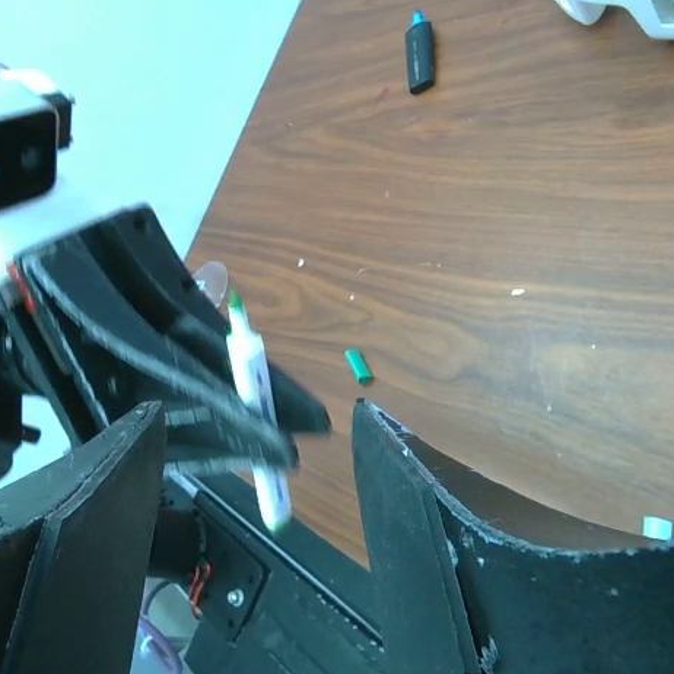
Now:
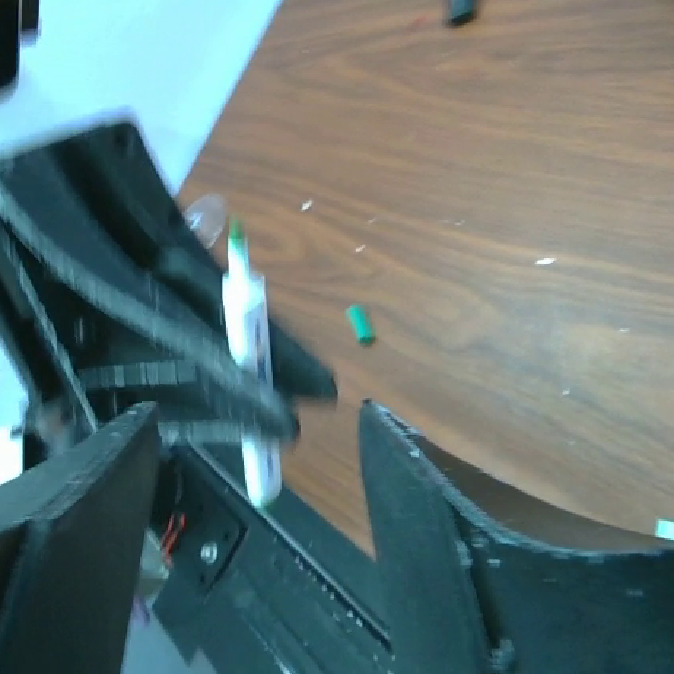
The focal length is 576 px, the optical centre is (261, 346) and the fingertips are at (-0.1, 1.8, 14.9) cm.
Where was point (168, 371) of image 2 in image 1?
[187, 413]
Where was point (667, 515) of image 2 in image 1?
[652, 512]
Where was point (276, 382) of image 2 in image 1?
[279, 420]
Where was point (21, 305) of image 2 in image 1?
[62, 364]
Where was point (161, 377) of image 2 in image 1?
[181, 418]
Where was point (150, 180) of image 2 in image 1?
[166, 253]
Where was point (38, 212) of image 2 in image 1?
[76, 287]
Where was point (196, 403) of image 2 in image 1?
[212, 440]
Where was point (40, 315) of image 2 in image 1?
[79, 371]
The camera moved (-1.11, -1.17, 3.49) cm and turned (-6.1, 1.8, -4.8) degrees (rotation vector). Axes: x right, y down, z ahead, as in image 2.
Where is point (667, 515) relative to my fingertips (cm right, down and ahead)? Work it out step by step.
In image 1: (652, 512)
Lens distortion: small
Corrected for the turn = (652, 512) rotated by (6.1, -1.8, 4.8) degrees = (604, 474)
Disparity in x = 604 - 667 = -63 px
Pixels from centre = 604 - 261 = 343 px
Depth = (focal length · move right - pixels from centre · move ahead) / disparity = (576 · (-1.11) - 343 · 3.49) / (-63) = (-639.36 - 1197.07) / (-63) = -1836.43 / (-63) = 29.1 cm
Right of the camera ≈ 20.8 cm
Down from the camera ≈ 8.7 cm
Offset = (right, down, depth) - fingertips = (20.8, 8.7, 29.1) - (-0.1, 1.8, 14.9) = (20.9, 6.9, 14.2) cm
Between the fingers? no
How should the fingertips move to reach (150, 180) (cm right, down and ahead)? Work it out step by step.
In image 1: (166, 253)
Lens distortion: too large to triangulate
Depth ≈ 20.1 cm
Right of the camera = (x - centre x) · depth / focal length = (150 - 261) · 20.1 / 576 = -3.9 cm
Down from the camera = (y - centre y) · depth / focal length = (180 - 346) · 20.1 / 576 = -5.8 cm
Offset = (right, down, depth) - fingertips = (-3.9, -5.8, 20.1) - (-0.1, 1.8, 14.9) = (-3.8, -7.6, 5.2) cm
Between the fingers? no
